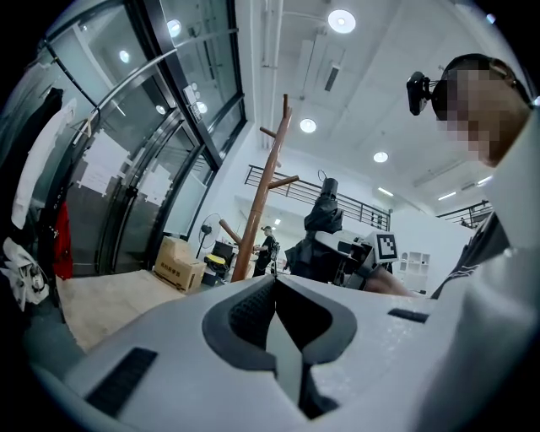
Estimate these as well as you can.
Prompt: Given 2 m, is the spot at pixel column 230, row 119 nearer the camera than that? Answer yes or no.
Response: no

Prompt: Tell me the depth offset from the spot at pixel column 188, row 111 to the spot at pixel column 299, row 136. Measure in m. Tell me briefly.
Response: 2.91 m more distance.

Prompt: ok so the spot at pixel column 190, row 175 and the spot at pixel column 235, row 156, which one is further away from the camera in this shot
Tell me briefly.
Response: The spot at pixel column 235, row 156 is more distant.

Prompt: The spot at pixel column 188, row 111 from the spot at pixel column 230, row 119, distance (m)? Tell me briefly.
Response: The distance is about 1.72 m.

